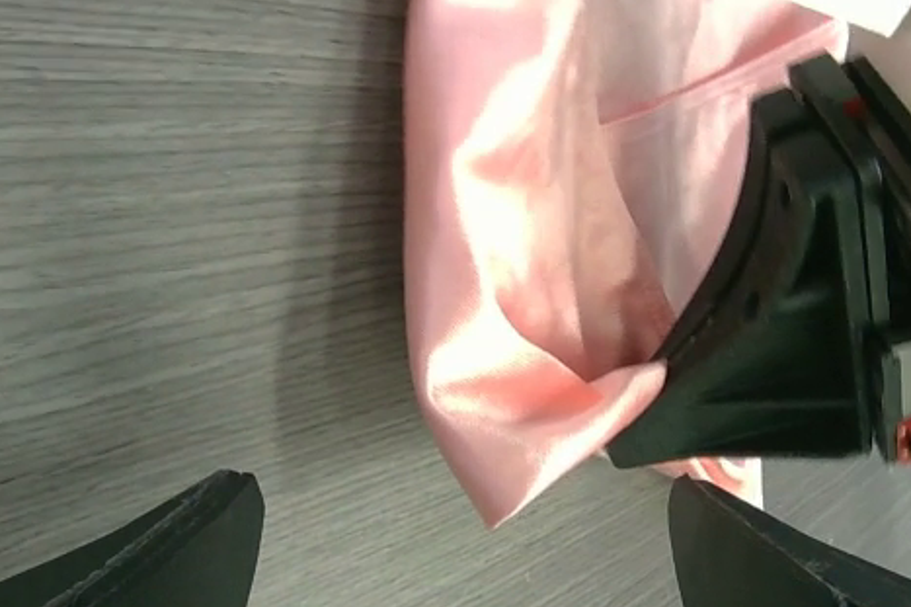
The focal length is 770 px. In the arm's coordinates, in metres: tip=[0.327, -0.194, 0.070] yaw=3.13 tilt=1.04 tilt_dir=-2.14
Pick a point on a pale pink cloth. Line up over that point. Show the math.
Pale pink cloth: at (586, 65)
Going straight down, the gripper lands at: (310, 465)
Offset right in the picture ≈ 0.098 m
Offset up in the picture ≈ 0.122 m
Picture right, in the arm's axes = (cos(yaw), sin(yaw)) = (cos(3.13), sin(3.13)) = (-1.000, 0.012)
Picture up, in the arm's axes = (-sin(yaw), cos(yaw)) = (-0.012, -1.000)
Move = offset right · picture right + offset up · picture up = 0.098 · (-1.000, 0.012) + 0.122 · (-0.012, -1.000) = (-0.099, -0.121) m
Target = tip + move = (0.327, -0.194) + (-0.099, -0.121) = (0.228, -0.315) m
Distance to move = √((-0.099)² + (-0.121)²) = 0.156 m
Lined up already (within 0.02 m)? 0.156 ≥ 0.02, so no
